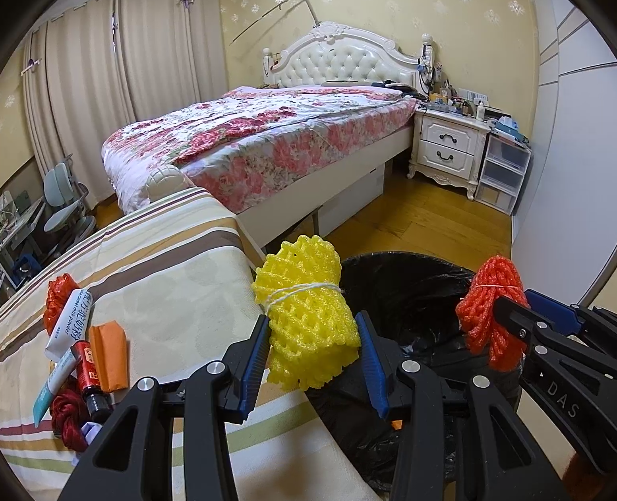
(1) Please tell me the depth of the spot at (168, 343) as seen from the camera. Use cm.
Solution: 14.8 centimeters
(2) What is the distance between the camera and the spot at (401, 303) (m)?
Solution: 0.321 meters
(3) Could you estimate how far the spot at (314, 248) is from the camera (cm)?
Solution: 12.6 centimeters
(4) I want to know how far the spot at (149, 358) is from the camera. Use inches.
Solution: 5.4 inches
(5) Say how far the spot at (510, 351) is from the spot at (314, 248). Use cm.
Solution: 14.3 centimeters
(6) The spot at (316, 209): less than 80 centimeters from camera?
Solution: no
